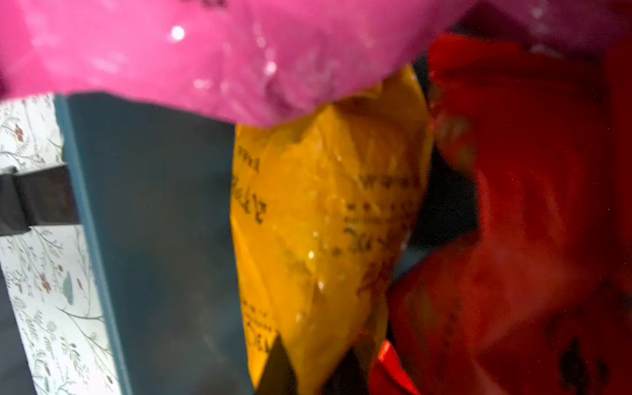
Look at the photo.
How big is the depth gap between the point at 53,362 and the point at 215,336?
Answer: 27.2 centimetres
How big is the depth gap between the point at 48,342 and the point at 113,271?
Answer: 28.9 centimetres
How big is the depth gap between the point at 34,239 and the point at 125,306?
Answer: 23.0 centimetres
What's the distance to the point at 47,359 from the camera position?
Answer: 40.8 centimetres
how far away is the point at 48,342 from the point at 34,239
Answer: 10.9 centimetres
